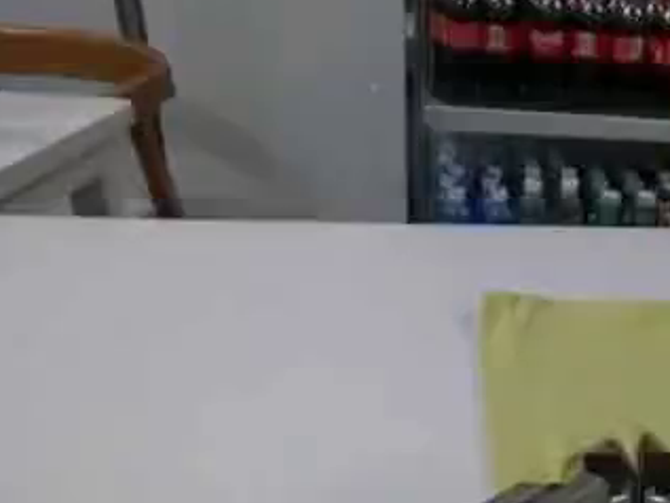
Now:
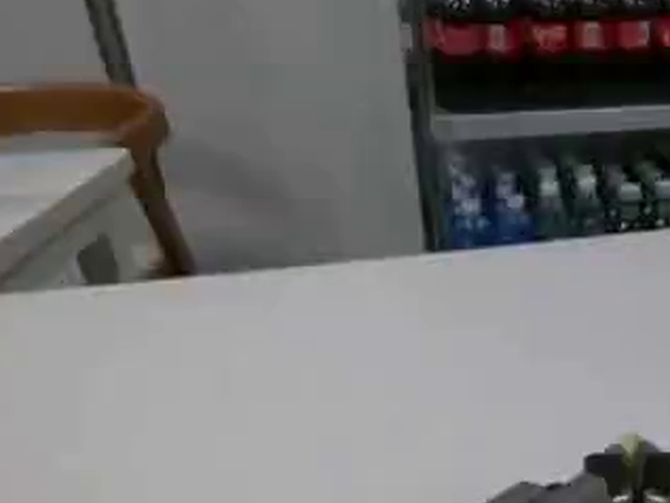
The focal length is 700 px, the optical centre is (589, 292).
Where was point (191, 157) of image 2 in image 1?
[189, 120]
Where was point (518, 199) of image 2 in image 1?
[502, 193]
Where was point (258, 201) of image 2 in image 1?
[254, 169]
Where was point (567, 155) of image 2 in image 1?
[554, 157]
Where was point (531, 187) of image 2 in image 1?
[516, 182]
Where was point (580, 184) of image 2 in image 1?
[563, 185]
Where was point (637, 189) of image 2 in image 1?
[617, 196]
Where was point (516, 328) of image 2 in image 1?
[453, 293]
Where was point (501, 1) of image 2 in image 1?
[505, 2]
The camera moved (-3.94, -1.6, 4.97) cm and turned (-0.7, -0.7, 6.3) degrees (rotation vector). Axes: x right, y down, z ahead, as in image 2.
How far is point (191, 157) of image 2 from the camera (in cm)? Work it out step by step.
In image 1: (189, 120)
Lens distortion: small
With the camera's turn undone = (189, 120) rotated by (0.7, 0.7, -6.3) degrees = (182, 157)
Shift in x = 182 - 191 = -9 px, too small to triangulate
Estimated depth: about 162.3 cm
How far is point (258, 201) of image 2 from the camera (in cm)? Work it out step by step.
In image 1: (254, 169)
Lens distortion: small
With the camera's turn undone = (254, 169) rotated by (0.7, 0.7, -6.3) degrees = (252, 198)
Shift in x = 252 - 258 = -6 px, too small to triangulate
Estimated depth: about 169.5 cm
